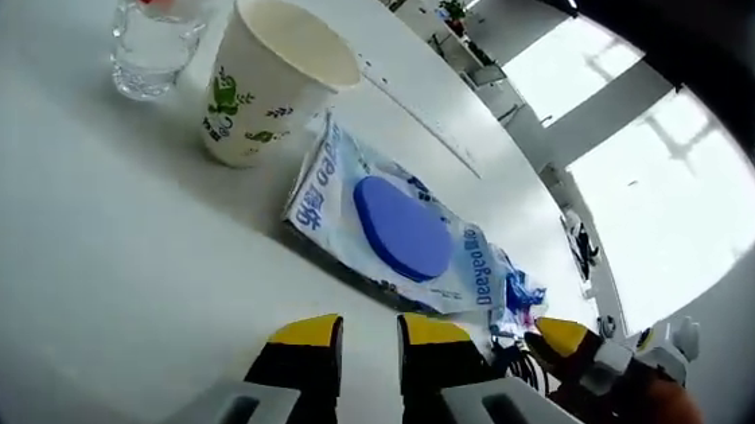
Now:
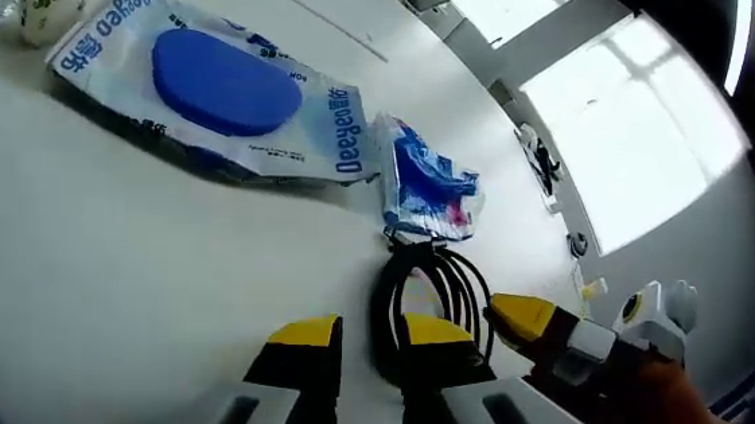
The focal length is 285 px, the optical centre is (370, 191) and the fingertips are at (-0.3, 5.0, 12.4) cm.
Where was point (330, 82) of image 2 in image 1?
[463, 224]
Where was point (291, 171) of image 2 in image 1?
[457, 308]
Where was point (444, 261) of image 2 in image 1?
[522, 357]
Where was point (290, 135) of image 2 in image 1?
[449, 276]
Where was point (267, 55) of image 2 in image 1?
[423, 199]
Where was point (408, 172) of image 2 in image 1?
[509, 297]
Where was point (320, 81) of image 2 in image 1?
[458, 223]
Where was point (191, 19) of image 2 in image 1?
[373, 162]
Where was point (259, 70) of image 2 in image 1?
[426, 220]
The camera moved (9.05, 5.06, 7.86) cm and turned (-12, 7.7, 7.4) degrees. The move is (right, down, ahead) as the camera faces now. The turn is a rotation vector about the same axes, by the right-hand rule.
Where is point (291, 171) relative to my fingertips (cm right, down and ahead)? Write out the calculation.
Match in image 1: (457, 308)
Lens distortion: too large to triangulate
Depth by eye ≈ 14.9 cm
Right of the camera ≈ -4.3 cm
Down from the camera ≈ -1.1 cm
From the fingertips = (right, down, depth) − fingertips = (-4.3, -1.1, 14.9) − (-0.3, 5.0, 12.4) = (-4.0, -6.1, 2.5) cm
Between the fingers? no
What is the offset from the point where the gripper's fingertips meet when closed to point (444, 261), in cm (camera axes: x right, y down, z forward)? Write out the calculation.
Match in image 1: (522, 357)
Lens distortion: too large to triangulate
Depth by eye ≈ 20.3 cm
Right of the camera ≈ 5.5 cm
Down from the camera ≈ 5.2 cm
From the fingertips = (right, down, depth) − fingertips = (5.5, 5.2, 20.3) − (-0.3, 5.0, 12.4) = (5.8, 0.2, 7.9) cm
Between the fingers? no
